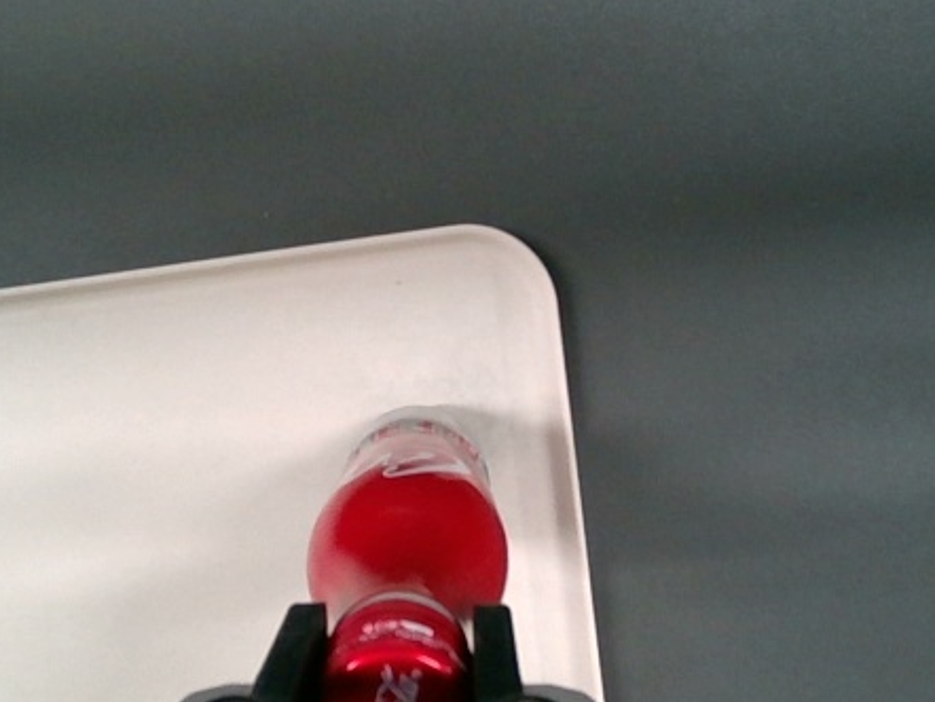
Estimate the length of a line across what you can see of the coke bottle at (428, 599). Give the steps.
True span ≈ 3.9 cm
Edge pixels: (318, 599), (498, 599)
Span in the image = 498 - 318 = 180 px
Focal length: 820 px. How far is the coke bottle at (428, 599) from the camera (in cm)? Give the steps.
Distance = focal length × true span / span in the image = 820 × 3.9 / 180 = 17.8 cm
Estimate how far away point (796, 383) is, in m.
0.317
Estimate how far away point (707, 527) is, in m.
0.323
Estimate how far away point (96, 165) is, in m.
0.325
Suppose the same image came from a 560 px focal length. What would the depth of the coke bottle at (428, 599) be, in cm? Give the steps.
Distance = focal length × true span / span in the image = 560 × 3.9 / 180 = 12.1 cm
